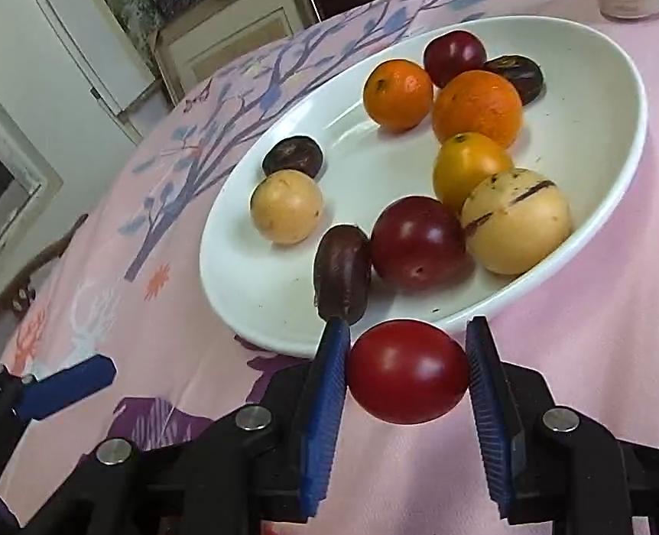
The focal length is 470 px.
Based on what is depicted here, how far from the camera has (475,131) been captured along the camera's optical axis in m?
0.208

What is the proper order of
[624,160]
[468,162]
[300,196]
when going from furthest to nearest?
[300,196], [468,162], [624,160]

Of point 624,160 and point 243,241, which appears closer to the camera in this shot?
point 624,160

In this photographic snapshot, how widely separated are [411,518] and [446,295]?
90mm

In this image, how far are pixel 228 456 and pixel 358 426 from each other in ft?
0.397

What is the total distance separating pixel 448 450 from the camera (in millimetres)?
158

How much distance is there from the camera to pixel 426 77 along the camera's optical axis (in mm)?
265

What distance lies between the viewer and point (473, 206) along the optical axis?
0.544ft

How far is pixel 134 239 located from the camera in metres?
0.444

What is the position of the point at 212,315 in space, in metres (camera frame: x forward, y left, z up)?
(0.288, 0.074, -0.030)

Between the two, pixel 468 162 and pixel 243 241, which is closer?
pixel 468 162

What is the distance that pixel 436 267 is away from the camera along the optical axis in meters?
0.177

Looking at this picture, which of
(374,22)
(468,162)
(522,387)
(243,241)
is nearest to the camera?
(522,387)

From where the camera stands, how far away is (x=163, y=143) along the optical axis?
0.598 metres

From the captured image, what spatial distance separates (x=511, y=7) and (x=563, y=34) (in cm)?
14.4

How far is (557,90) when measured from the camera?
0.229 metres

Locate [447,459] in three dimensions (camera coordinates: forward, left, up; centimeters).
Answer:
(15.5, -3.9, -7.0)

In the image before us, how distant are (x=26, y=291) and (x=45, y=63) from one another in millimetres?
693

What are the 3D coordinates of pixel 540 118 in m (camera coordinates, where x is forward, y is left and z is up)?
(0.227, -0.113, 0.080)

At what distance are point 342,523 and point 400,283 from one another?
0.098 metres

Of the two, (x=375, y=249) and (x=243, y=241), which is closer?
(x=375, y=249)

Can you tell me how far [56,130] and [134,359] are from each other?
1260 mm

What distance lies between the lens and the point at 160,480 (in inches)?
2.84
